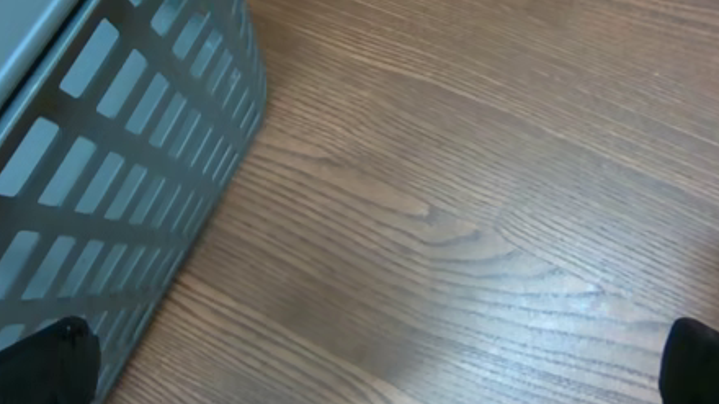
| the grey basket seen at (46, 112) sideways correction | Left 9.2 centimetres |
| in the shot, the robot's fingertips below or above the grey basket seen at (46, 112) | Below |
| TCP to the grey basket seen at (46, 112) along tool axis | 6.9 centimetres |
